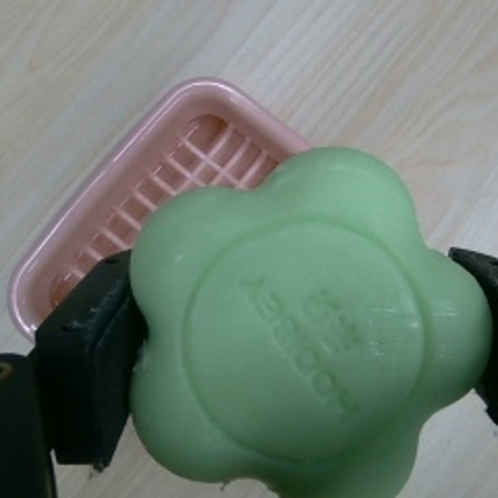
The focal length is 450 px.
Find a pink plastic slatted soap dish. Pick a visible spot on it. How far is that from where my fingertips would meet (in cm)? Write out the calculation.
Where the fingertips would meet: pixel (297, 279), depth ≈ 11.4 cm
Pink plastic slatted soap dish: pixel (208, 140), depth ≈ 18.9 cm
Forward = object depth - fingertip depth = 18.9 - 11.4 = 7.5 cm
Right of the fingertips ≈ -3.1 cm
Down from the fingertips ≈ -5.3 cm
Straight-line distance = √(forward² + right² + down²) = √(7.5² + (-3.1)² + (-5.3)²) = 9.7 cm
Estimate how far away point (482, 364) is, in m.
0.08
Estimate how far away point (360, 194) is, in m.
0.07
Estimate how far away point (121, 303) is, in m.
0.08
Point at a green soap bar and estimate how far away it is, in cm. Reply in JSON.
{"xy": [318, 320], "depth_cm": 7.0}
